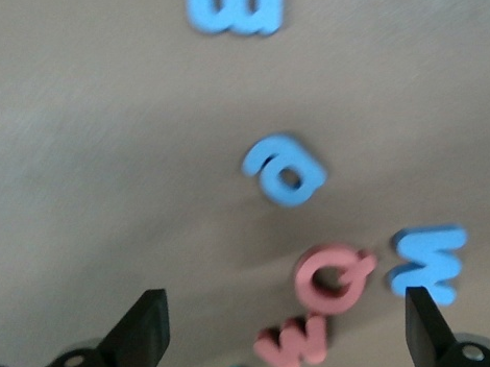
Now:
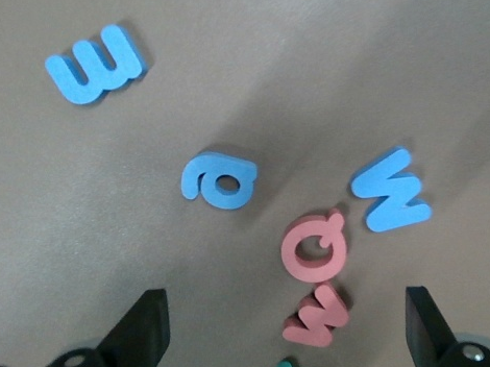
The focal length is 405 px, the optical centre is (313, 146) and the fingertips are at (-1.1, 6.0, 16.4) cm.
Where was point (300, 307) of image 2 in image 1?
[285, 326]
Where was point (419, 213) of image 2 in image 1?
[442, 295]
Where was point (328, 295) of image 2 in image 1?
[318, 328]
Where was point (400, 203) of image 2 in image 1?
[432, 278]
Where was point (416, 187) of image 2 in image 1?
[454, 270]
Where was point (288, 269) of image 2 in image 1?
[296, 286]
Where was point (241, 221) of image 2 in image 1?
[279, 220]
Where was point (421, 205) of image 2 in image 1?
[447, 290]
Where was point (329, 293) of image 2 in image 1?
[320, 327]
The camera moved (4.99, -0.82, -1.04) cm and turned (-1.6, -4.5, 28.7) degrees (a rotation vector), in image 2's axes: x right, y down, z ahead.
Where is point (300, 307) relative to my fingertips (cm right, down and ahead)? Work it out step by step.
Match in image 1: (285, 326)
Lens distortion: small
Without the rotation = (285, 326) rotated by (1.6, 4.5, -28.7) degrees = (402, 298)
Disparity in x = 402 - 300 = 102 px
Pixels from centre = 402 - 313 = 89 px
Depth = (focal length · move right - pixels from centre · move ahead) / disparity = (405 · 4.99 - 89 · (-1.04)) / 102 = (2020.95 - (-92.56)) / 102 = 2113.51 / 102 = 20.7 cm
Right of the camera = (x - centre x) · depth / focal length = (300 - 313) · 20.7 / 405 = -0.7 cm
Down from the camera = (y - centre y) · depth / focal length = (307 - 146) · 20.7 / 405 = 8.2 cm
From the fingertips = (right, down, depth) - fingertips = (-0.7, 8.2, 20.7) - (-1.1, 6.0, 16.4) = (0.4, 2.2, 4.3) cm
Between the fingers? no
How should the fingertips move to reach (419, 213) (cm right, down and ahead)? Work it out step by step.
Match in image 1: (442, 295)
Lens distortion: small
Without the rotation = (442, 295) rotated by (1.6, 4.5, -28.7) degrees = (531, 198)
Disparity in x = 531 - 419 = 112 px
Pixels from centre = 531 - 313 = 218 px
Depth = (focal length · move right - pixels from centre · move ahead) / disparity = (405 · 4.99 - 218 · (-1.04)) / 112 = (2020.95 - (-226.72)) / 112 = 2247.67 / 112 = 20.1 cm
Right of the camera = (x - centre x) · depth / focal length = (419 - 313) · 20.1 / 405 = 5.3 cm
Down from the camera = (y - centre y) · depth / focal length = (213 - 146) · 20.1 / 405 = 3.3 cm
From the fingertips = (right, down, depth) - fingertips = (5.3, 3.3, 20.1) - (-1.1, 6.0, 16.4) = (6.4, -2.7, 3.7) cm
Between the fingers? no
